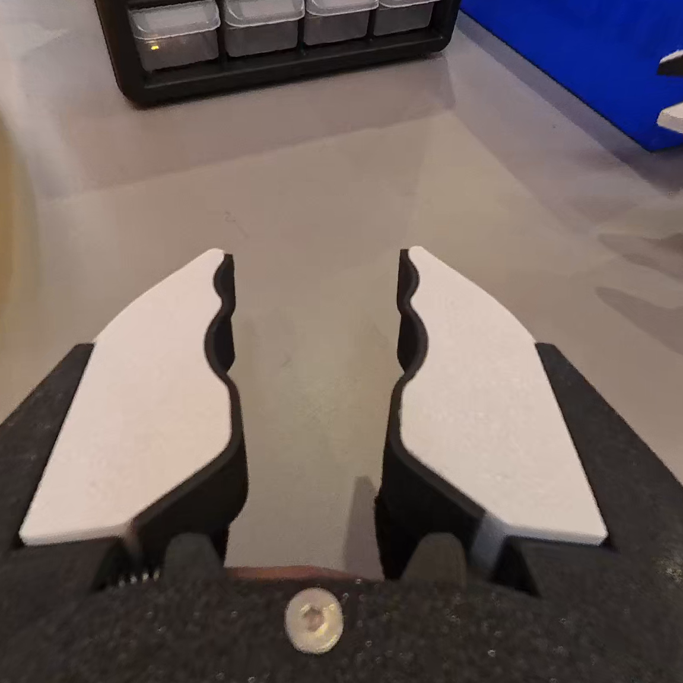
What depth would a depth sensor at the camera report for the surface at [34, 659]?
4.9cm
how far between the surface at [47, 630] and the surface at [649, 164]
39.4cm
Give an estimate of the distance between the surface at [648, 326] and the surface at [34, 659].
27.1cm
